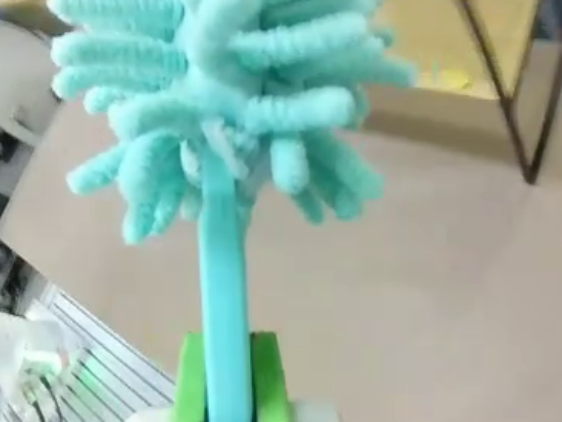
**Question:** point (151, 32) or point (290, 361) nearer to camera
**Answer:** Should be point (151, 32).

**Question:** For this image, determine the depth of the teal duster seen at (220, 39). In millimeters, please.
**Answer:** I'd say 96 mm.

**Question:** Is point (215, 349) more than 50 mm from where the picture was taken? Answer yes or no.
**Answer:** Yes.

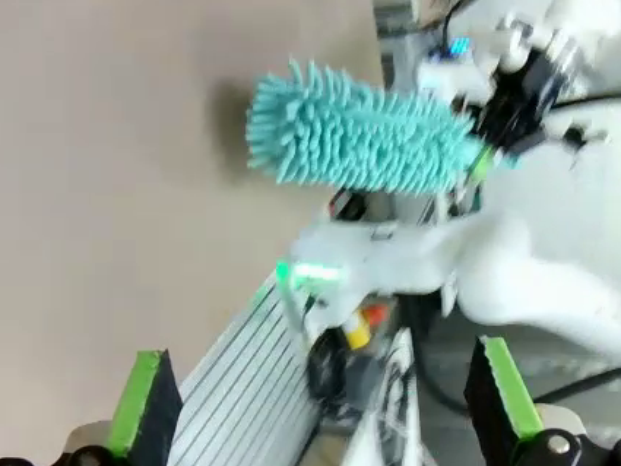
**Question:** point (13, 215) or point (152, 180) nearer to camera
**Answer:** Should be point (13, 215).

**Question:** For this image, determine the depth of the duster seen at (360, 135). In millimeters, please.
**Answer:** I'd say 485 mm.

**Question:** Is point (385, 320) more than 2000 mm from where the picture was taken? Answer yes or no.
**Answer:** No.

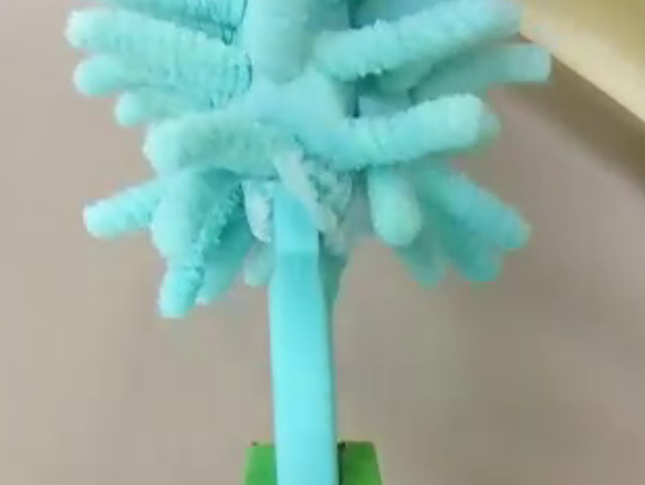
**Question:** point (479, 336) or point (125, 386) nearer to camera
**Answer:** Should be point (479, 336).

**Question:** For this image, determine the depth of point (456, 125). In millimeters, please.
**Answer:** I'd say 103 mm.

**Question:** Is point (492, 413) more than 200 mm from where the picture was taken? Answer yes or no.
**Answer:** Yes.

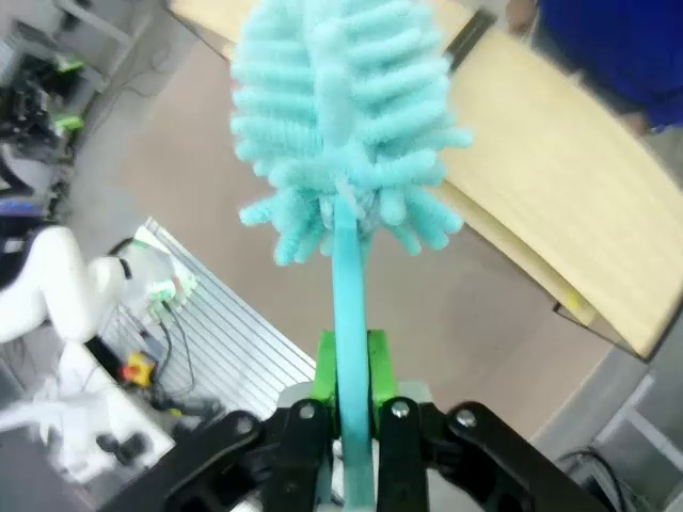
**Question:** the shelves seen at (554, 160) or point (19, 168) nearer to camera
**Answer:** Should be the shelves seen at (554, 160).

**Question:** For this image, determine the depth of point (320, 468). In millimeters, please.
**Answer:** I'd say 84 mm.

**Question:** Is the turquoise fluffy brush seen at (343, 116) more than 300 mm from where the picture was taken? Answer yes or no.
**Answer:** No.

